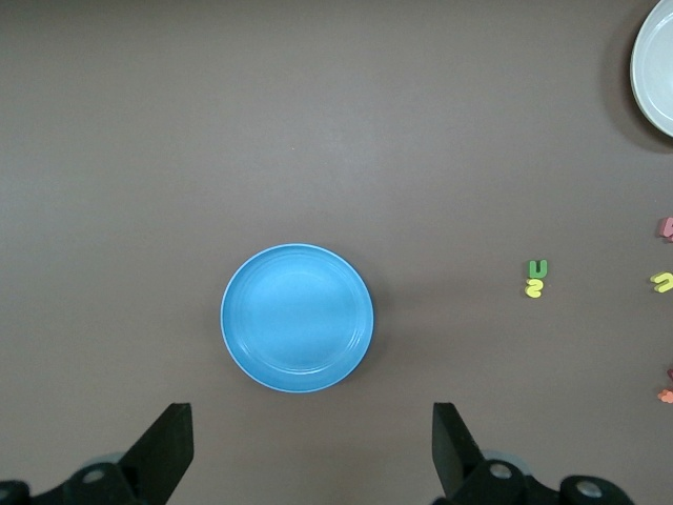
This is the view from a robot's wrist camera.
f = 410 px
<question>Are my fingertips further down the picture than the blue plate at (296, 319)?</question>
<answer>Yes.</answer>
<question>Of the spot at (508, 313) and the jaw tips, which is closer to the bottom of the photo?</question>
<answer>The jaw tips are nearer the bottom of the photo than the spot at (508, 313).</answer>
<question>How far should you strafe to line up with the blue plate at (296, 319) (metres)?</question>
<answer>0.049m to the left, roughly.</answer>
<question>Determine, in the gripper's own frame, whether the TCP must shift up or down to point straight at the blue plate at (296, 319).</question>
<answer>It's down.</answer>
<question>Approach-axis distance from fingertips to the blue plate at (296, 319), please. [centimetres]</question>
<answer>Estimated 37.8cm.</answer>
